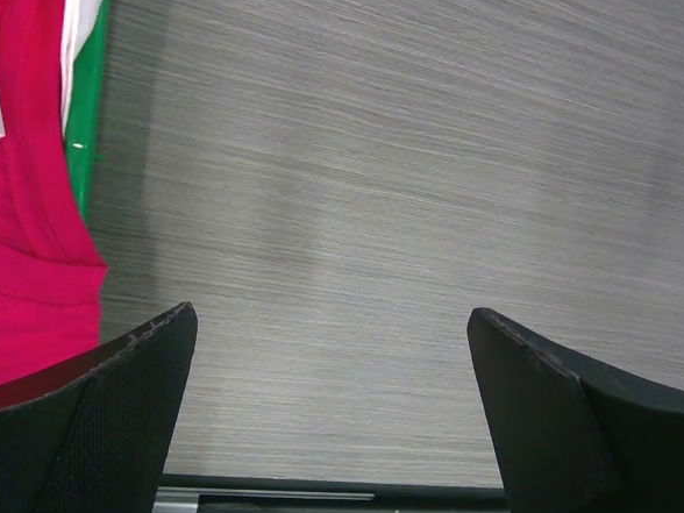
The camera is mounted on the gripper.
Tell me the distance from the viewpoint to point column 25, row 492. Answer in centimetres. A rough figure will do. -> 7 centimetres.
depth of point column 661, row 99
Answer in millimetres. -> 393 millimetres.
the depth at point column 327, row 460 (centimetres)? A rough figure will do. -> 34 centimetres.
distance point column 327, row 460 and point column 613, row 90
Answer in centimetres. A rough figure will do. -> 38 centimetres.
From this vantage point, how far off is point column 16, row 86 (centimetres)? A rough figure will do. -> 21 centimetres.
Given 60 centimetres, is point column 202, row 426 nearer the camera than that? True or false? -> True.
